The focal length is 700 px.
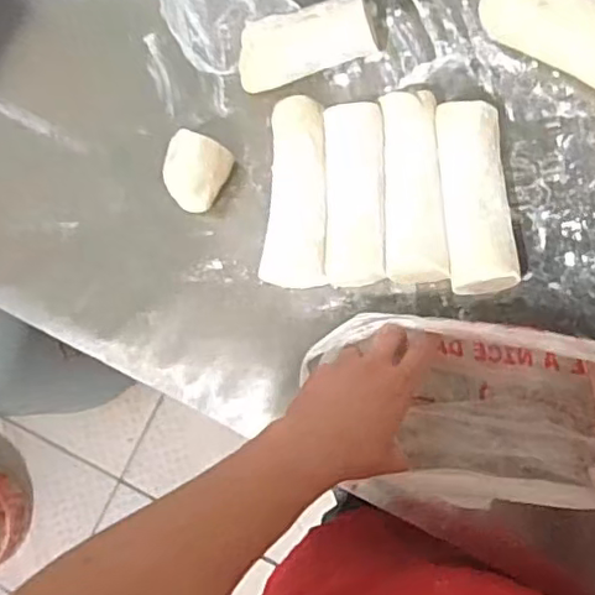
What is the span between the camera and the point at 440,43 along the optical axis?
25.05 inches

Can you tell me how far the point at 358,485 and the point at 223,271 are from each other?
0.760 feet

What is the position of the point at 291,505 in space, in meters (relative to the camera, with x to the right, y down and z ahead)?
(-0.001, 0.132, 0.445)

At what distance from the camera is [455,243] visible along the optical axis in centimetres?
57.9

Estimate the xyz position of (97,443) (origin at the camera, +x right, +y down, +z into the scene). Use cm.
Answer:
(-39.9, 30.4, 152.6)

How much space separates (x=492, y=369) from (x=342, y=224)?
0.595 ft

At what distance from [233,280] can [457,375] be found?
224mm

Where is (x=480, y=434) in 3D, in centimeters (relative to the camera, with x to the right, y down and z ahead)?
(15.2, 11.3, 55.1)

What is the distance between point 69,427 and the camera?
5.065ft

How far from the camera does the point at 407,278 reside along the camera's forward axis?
23.30 inches

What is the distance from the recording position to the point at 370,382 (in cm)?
50.8

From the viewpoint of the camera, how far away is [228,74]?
69.1 centimetres

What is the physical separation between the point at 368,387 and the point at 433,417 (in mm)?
85

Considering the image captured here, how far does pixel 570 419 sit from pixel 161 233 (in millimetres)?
413

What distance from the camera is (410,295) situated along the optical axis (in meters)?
0.61

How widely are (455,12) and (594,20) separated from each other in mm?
132

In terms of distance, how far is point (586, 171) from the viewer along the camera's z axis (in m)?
0.59

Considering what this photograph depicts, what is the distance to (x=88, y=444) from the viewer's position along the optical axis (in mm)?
1529
